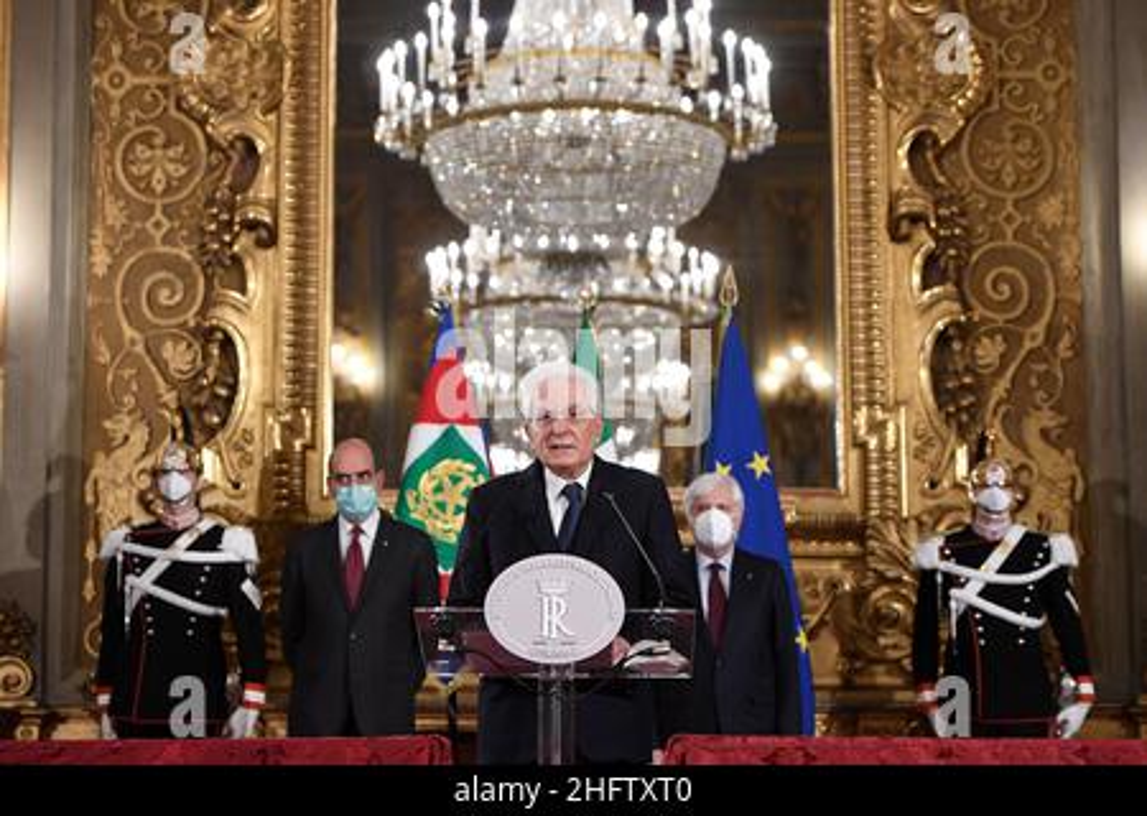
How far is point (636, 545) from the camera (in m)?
8.301
